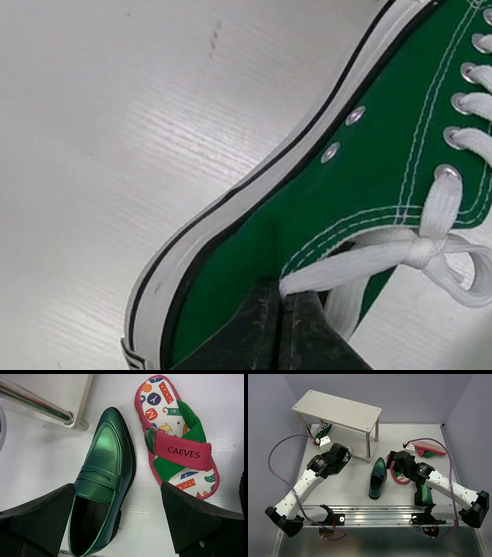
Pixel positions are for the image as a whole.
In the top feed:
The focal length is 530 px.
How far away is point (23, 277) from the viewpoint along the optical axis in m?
0.388

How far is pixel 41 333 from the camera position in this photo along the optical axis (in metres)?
0.385

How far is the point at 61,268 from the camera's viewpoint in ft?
1.273

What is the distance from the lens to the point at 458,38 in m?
0.183

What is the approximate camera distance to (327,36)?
39.9cm

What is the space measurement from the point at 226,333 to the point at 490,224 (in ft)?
1.128

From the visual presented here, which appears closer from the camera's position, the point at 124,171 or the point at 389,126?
the point at 389,126

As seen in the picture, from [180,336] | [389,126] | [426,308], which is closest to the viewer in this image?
[180,336]

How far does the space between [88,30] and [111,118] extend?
0.212ft

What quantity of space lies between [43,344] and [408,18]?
0.329 meters

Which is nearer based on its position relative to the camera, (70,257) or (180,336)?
(180,336)

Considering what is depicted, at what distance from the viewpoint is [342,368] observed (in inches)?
3.17

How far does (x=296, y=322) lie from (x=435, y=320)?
316mm

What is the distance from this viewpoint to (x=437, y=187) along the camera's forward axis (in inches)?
6.15

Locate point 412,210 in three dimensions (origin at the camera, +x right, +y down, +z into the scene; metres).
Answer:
(0.049, 0.008, 0.153)

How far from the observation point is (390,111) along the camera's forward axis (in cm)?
17.5

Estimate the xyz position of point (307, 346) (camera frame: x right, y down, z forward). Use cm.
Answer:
(1.1, 2.8, 9.1)
